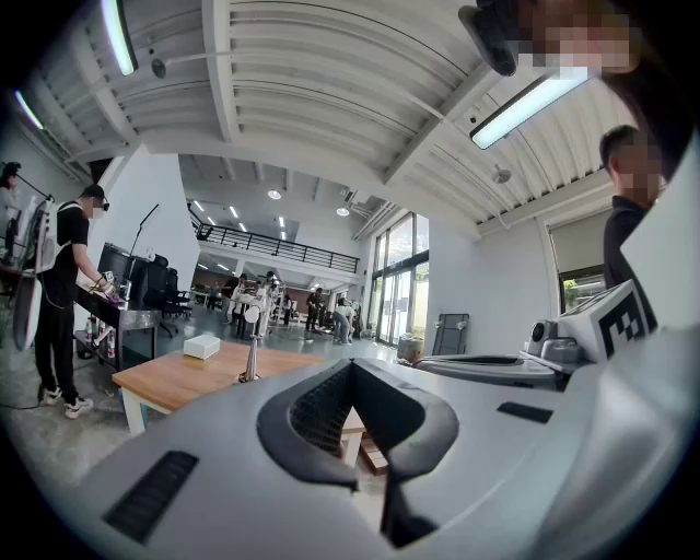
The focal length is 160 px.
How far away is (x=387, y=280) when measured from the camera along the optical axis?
610.5 centimetres

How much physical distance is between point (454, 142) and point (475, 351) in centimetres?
297.0

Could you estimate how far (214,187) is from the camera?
586.1 cm

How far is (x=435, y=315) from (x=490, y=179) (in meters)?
2.66

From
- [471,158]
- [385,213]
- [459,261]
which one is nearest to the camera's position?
[471,158]

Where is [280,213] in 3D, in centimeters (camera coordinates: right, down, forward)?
(-317.2, -298.9, 687.2)

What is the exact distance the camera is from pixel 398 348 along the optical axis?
12.733 feet

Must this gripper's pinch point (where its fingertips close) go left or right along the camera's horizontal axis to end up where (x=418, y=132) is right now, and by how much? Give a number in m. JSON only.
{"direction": "right", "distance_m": 0.682}

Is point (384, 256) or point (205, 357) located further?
point (384, 256)

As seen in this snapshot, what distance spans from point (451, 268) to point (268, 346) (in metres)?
4.06

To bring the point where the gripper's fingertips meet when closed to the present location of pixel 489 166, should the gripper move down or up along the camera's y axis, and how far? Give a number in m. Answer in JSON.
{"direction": "up", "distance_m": 1.408}

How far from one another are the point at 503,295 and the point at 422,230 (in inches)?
131.23

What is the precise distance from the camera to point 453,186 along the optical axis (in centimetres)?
190.3

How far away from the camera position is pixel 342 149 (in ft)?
5.39

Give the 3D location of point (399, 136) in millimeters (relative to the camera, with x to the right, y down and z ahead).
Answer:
(516, -1513, 1378)

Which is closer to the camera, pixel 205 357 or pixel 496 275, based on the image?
pixel 205 357

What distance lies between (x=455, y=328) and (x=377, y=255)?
5038 millimetres

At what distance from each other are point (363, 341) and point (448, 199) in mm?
4696

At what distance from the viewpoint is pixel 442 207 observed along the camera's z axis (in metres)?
2.25

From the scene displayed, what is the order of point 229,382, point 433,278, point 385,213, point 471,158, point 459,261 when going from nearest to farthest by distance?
point 229,382, point 471,158, point 459,261, point 433,278, point 385,213

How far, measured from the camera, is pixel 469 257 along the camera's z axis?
8.980 feet

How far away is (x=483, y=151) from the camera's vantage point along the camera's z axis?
1.25 meters

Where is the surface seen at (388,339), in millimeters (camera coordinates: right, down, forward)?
(1253, 1974, 5176)

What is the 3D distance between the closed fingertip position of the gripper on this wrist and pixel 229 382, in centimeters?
90.8

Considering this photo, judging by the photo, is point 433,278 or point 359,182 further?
point 433,278

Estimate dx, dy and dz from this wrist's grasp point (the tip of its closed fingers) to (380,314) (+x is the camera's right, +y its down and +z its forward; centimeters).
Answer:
(107.3, 122.9, 583.5)

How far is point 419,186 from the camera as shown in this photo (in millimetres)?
2063
